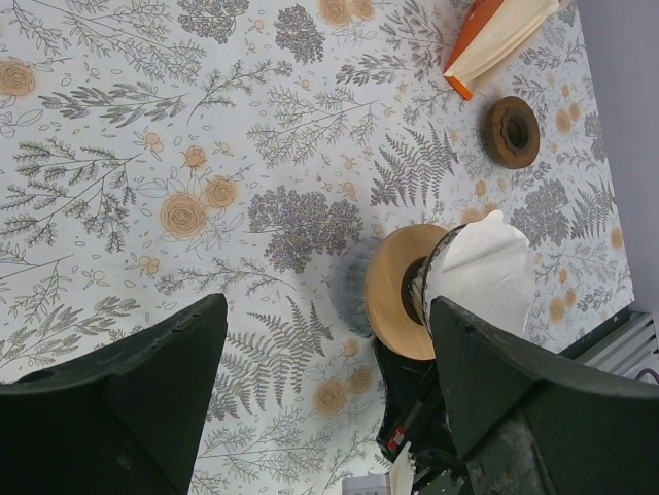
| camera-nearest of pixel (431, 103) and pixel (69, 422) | pixel (69, 422) |
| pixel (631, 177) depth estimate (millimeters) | 703 |
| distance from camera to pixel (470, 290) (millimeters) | 288 |
